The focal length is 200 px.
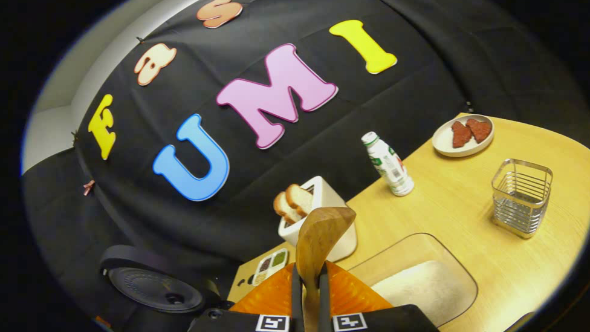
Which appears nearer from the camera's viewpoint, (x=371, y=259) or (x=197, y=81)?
(x=371, y=259)

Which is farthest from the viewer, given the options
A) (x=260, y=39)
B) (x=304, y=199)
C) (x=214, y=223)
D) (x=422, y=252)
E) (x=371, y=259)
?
(x=214, y=223)

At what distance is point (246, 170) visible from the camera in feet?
2.295

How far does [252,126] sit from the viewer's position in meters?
0.670

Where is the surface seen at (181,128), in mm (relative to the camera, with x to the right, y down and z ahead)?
(-445, -171, 660)

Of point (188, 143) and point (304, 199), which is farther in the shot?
point (188, 143)

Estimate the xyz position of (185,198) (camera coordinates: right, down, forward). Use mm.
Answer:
(-460, 142, 712)

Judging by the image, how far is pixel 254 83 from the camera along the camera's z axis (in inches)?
25.13

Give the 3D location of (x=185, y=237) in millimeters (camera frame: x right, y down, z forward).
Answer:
(-498, 350, 722)

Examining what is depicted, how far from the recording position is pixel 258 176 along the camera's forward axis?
27.70 inches

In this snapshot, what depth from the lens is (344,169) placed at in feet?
2.310

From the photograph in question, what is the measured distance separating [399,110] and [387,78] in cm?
15.5

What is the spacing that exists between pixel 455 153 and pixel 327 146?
0.430m

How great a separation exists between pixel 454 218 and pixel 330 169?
47.6 cm

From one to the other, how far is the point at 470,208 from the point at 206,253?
97.6 cm

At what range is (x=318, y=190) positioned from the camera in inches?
18.47

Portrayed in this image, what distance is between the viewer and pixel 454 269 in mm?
187

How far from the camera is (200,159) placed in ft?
2.250

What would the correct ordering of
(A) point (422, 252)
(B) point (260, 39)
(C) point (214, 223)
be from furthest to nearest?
(C) point (214, 223), (B) point (260, 39), (A) point (422, 252)

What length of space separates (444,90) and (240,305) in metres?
1.020

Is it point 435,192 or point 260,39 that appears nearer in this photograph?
point 435,192

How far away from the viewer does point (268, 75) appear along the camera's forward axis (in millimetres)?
636

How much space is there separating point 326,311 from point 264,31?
0.883 metres
